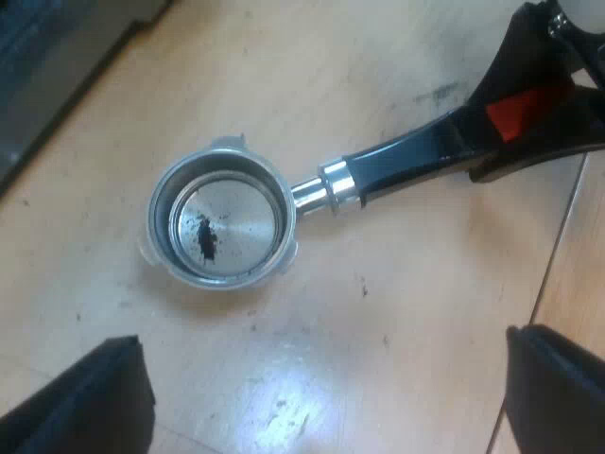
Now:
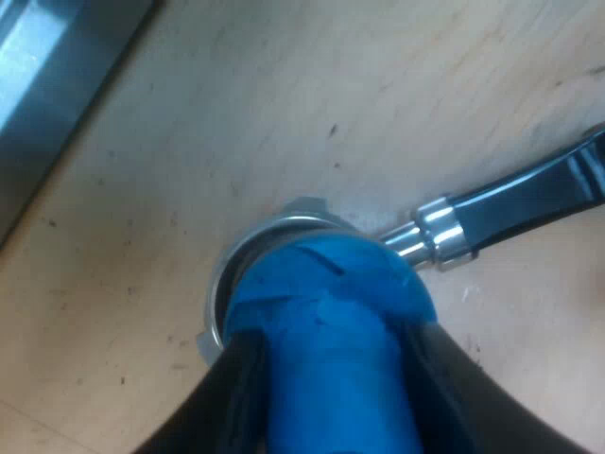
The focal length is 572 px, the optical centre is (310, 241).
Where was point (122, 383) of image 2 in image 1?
[77, 319]
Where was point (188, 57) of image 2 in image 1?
[134, 94]
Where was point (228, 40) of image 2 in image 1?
[163, 84]
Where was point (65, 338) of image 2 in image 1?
[31, 287]
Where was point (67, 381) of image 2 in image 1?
[31, 321]
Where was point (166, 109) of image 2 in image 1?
[118, 126]
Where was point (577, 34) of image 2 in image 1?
[400, 79]
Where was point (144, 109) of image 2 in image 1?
[101, 126]
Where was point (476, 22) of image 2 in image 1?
[333, 73]
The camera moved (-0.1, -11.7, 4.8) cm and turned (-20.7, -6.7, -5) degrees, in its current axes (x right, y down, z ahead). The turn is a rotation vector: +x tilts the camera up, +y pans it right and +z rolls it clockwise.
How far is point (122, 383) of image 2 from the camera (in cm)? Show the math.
Match in image 1: (77, 319)
Lens distortion: small
Without the rotation = (77, 319) rotated by (20.7, 6.7, 5) degrees = (151, 93)
Disparity in y = 93 - 383 = -290 px
Pixels from centre = 93 - 241 = -148 px
Depth = (focal length * move down - pixels from centre * move ahead) / disparity = (572 * (-11.7) - (-148) * 4.8) / (-290) = (-6692.4 - (-710.4)) / (-290) = -5982 / (-290) = 20.6 cm
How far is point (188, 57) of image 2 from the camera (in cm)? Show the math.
Match in image 1: (134, 94)
Lens distortion: small
Without the rotation = (134, 94) rotated by (20.7, 6.7, 5) degrees = (206, -167)
Disparity in y = -167 - 57 = -224 px
Pixels from centre = -167 - 241 = -408 px
Depth = (focal length * move down - pixels from centre * move ahead) / disparity = (572 * (-11.7) - (-408) * 4.8) / (-224) = (-6692.4 - (-1958.4)) / (-224) = -4734 / (-224) = 21.1 cm
